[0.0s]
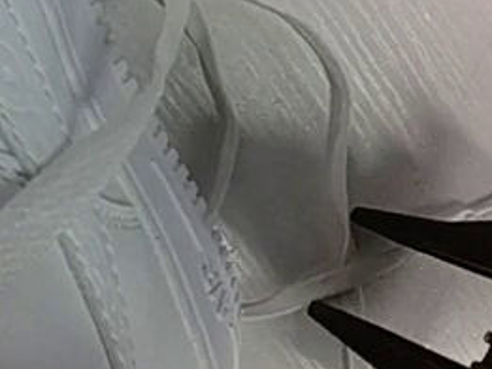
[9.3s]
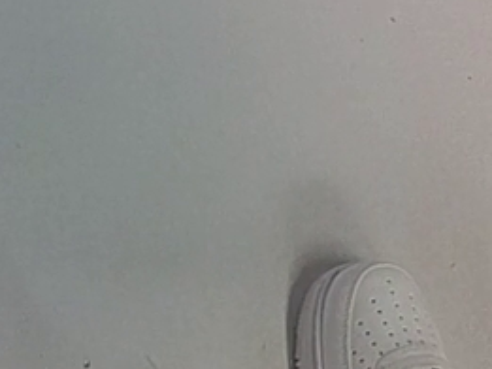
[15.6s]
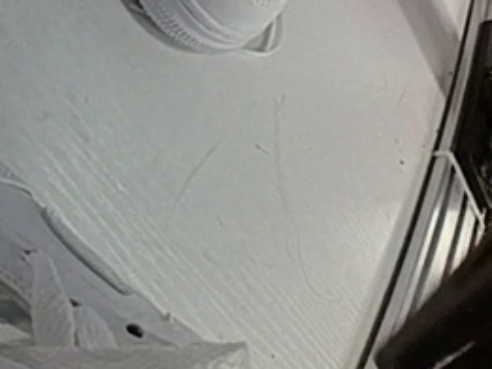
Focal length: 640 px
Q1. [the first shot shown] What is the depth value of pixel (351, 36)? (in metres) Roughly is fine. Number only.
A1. 0.21

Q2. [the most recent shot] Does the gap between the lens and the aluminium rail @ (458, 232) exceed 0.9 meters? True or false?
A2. false

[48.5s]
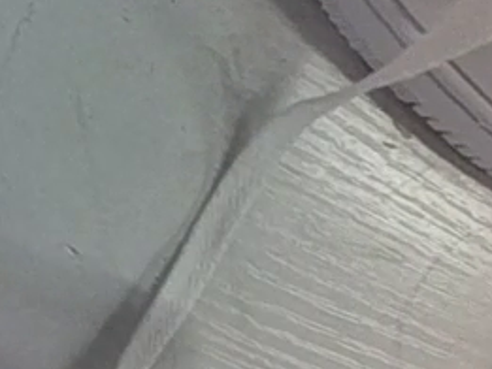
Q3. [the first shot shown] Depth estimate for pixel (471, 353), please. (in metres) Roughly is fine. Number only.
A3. 0.25

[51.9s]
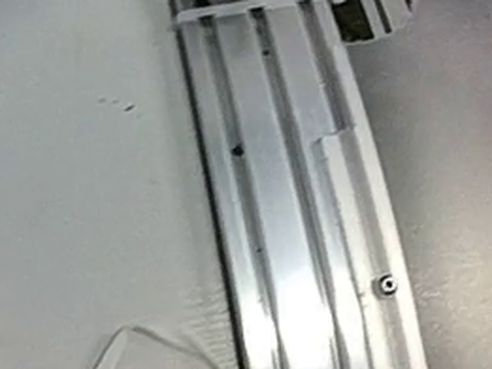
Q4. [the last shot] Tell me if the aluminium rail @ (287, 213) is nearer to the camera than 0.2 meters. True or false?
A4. false

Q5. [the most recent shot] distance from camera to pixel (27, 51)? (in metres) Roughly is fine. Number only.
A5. 0.35

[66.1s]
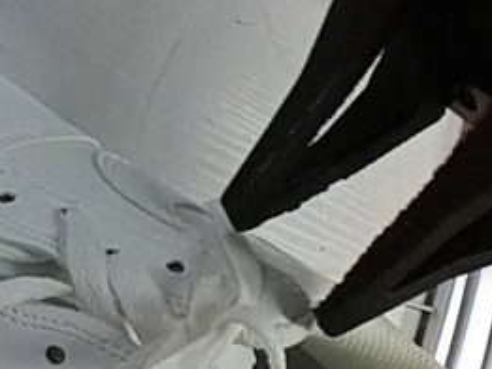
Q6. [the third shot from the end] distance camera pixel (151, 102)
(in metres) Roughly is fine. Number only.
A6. 0.13

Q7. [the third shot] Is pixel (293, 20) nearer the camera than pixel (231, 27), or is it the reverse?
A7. pixel (231, 27)

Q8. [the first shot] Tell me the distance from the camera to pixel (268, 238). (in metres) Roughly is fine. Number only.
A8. 0.21

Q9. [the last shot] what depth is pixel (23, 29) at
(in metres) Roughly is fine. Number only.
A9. 0.21

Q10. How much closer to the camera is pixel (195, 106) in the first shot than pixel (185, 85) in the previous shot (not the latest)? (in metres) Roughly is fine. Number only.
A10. 0.16

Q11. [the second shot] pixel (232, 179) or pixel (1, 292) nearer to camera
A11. pixel (1, 292)

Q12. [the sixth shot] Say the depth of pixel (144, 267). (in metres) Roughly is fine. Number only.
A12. 0.13

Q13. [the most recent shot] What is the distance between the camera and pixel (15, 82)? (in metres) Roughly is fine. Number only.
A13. 0.21

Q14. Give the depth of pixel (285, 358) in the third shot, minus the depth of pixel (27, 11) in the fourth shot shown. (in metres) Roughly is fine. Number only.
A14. 0.19

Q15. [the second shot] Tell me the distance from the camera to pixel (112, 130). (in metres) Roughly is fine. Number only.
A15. 0.41

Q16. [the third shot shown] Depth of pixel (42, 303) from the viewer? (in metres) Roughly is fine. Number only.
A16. 0.11

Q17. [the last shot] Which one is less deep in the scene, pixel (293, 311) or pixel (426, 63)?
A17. pixel (293, 311)

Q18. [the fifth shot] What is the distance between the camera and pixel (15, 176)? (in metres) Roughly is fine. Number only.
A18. 0.33

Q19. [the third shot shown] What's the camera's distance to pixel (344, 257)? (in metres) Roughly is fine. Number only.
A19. 0.37

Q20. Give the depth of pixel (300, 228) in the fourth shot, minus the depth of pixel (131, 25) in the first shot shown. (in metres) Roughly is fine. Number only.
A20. -0.04

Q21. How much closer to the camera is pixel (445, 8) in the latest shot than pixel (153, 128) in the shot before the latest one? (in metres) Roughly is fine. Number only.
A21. 0.20

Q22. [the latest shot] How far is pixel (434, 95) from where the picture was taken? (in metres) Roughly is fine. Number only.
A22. 0.16

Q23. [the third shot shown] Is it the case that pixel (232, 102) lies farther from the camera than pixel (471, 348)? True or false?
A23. true

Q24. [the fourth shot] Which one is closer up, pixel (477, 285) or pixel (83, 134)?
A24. pixel (83, 134)

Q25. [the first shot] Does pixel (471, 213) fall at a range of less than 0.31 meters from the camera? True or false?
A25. true

